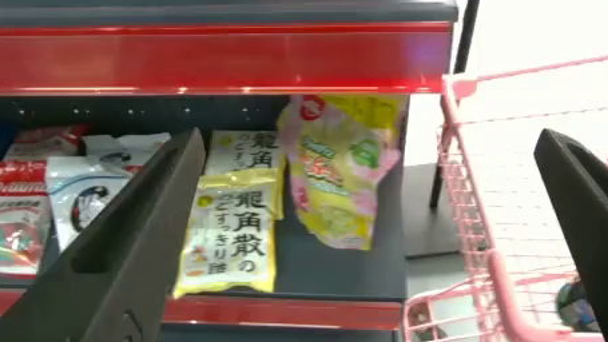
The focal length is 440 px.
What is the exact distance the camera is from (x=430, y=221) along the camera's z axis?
1.102 metres

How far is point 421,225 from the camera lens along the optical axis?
43.22 inches

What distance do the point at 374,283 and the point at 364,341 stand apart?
0.364 m

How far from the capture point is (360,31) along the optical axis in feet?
0.731

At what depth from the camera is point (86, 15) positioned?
9.31 inches

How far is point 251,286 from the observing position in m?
0.545

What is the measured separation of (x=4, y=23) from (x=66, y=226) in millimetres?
418

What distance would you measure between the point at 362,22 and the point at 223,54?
2.96 inches

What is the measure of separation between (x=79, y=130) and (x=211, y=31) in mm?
590

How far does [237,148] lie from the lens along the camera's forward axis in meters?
0.672

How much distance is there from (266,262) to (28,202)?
353 millimetres

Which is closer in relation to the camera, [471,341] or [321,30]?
[321,30]

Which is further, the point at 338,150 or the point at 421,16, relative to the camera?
the point at 338,150

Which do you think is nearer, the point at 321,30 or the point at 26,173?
the point at 321,30

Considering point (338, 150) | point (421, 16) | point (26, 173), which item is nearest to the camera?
point (421, 16)

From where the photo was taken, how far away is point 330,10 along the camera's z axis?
220mm

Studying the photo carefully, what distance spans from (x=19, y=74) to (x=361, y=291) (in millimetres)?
422

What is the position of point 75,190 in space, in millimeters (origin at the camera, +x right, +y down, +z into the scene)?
(-300, 25, 599)

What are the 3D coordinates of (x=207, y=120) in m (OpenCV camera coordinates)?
(-0.152, -0.080, 0.704)

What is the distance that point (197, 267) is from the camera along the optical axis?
0.561 meters

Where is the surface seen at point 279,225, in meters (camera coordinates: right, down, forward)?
(-0.033, 0.074, 0.613)

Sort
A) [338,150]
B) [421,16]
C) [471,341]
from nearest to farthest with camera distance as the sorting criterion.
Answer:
[421,16] → [338,150] → [471,341]

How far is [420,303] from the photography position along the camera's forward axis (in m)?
0.910
